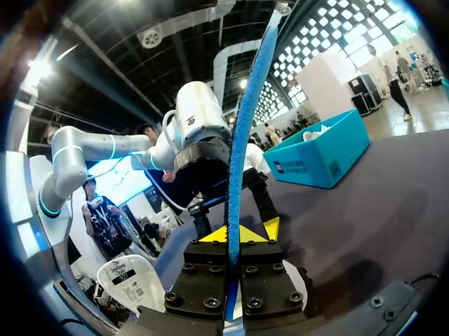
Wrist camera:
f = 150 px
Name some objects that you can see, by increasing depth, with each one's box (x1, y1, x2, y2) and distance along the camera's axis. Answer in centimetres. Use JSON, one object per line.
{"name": "teal plastic bin", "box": [264, 109, 370, 189], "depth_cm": 32.4}
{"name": "white cloth", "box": [303, 125, 330, 141], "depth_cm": 61.0}
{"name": "large display screen", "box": [88, 156, 152, 206], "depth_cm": 147.9}

